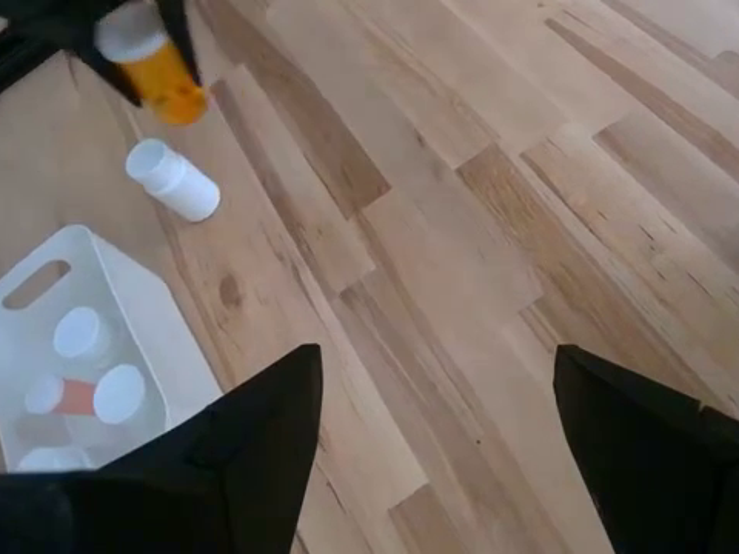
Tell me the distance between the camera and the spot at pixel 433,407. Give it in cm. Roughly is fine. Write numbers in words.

Thirty-two centimetres

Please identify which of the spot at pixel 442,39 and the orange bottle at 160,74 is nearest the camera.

The orange bottle at 160,74

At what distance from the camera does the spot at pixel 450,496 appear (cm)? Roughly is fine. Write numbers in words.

Twenty-nine centimetres

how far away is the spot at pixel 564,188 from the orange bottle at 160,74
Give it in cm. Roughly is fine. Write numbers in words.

Twenty-eight centimetres

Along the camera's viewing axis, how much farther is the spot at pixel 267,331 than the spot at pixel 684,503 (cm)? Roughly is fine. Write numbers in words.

Thirty-two centimetres

